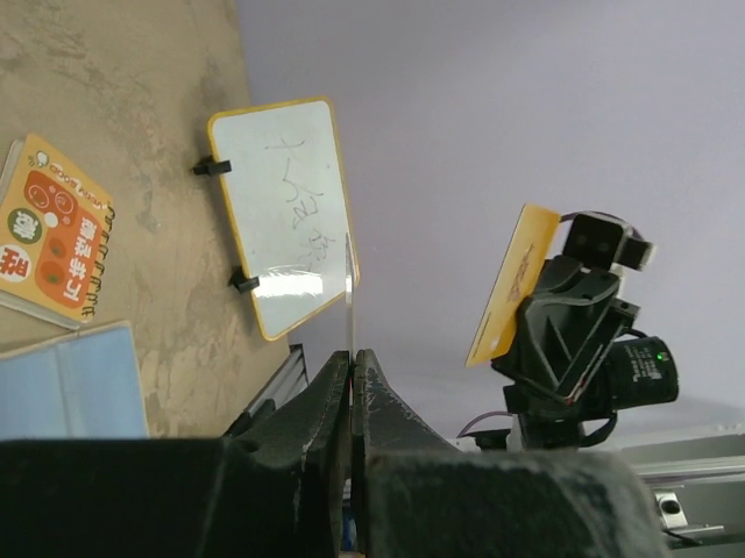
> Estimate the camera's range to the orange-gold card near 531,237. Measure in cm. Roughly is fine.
The orange-gold card near 531,237 sits about 22 centimeters away.
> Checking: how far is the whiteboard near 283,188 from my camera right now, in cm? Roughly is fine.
About 60 centimeters.
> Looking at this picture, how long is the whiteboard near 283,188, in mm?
It comes to about 294 millimeters.
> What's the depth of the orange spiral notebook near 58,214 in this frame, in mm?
The depth is 296 millimeters.
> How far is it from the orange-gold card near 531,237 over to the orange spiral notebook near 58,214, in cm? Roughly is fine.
roughly 30 centimeters
